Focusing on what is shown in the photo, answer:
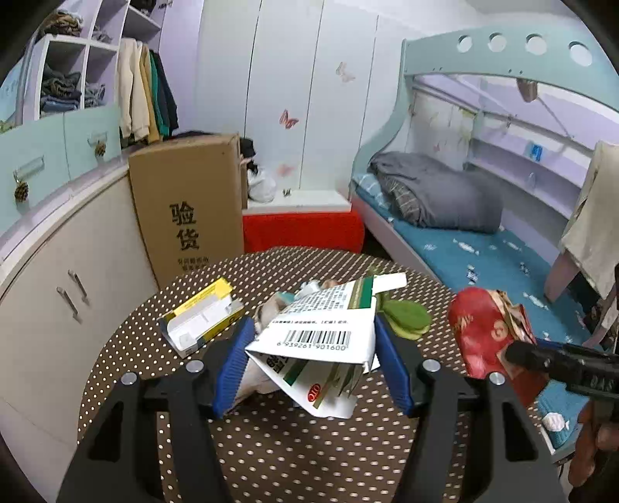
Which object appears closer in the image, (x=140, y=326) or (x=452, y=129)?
(x=140, y=326)

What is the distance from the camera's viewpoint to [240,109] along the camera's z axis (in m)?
1.249

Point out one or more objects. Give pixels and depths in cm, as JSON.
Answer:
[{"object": "torn white carton", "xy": [313, 341], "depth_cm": 9.8}, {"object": "polka-dot table", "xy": [271, 457], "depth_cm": 15.0}]

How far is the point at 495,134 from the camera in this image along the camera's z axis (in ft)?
4.539

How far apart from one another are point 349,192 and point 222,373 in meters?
1.797

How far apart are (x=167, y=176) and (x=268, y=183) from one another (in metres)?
0.718

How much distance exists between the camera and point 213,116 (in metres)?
1.222

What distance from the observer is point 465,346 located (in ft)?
0.496

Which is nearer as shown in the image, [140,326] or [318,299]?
[318,299]

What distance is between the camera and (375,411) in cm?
19.4

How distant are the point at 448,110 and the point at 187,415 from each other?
2.252 m

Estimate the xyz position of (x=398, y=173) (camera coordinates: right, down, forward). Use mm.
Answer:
(538, -521, 1335)

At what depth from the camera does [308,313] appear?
116mm

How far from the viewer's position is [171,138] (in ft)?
3.221

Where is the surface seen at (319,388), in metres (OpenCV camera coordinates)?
(0.004, 0.065, 0.106)

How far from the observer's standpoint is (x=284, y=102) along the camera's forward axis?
129.2 centimetres

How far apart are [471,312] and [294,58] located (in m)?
1.647

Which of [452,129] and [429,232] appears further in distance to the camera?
[452,129]
